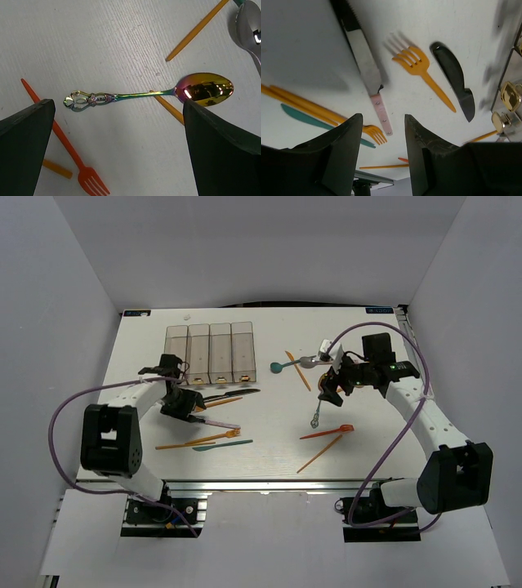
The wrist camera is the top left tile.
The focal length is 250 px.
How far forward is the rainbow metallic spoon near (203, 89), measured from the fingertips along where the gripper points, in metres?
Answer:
Approximately 0.096 m.
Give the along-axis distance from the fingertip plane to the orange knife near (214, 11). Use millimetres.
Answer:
Roughly 191 mm.
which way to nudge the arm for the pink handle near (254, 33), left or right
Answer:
I'm going with right.
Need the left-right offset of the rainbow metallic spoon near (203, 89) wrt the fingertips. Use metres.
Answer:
Around 0.096 m right.
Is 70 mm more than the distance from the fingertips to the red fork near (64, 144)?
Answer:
No.
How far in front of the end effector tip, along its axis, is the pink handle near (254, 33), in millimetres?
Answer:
159 mm or so.
